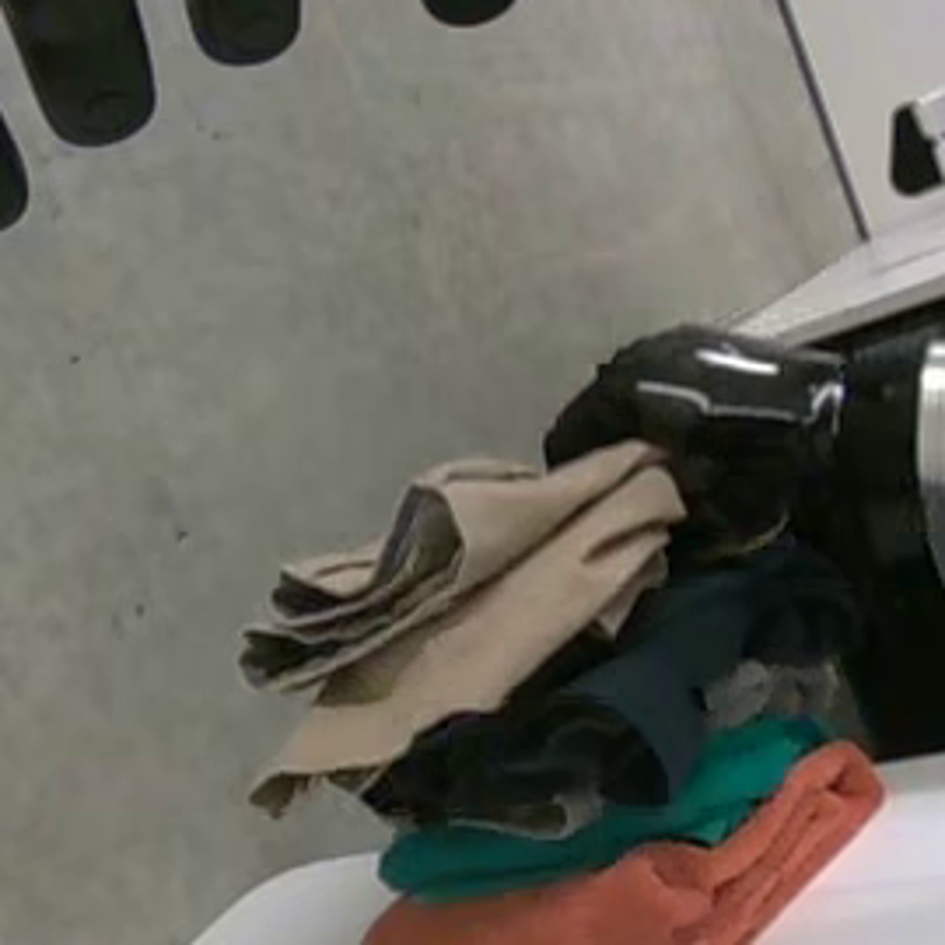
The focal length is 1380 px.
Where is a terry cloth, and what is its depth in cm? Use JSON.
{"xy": [617, 726], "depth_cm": 54.7}
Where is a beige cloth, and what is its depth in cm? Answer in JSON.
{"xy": [470, 652], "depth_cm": 55.9}
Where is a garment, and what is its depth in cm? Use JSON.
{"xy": [617, 943], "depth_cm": 58.1}
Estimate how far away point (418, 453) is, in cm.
125.8
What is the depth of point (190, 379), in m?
1.034
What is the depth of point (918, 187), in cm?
240.8
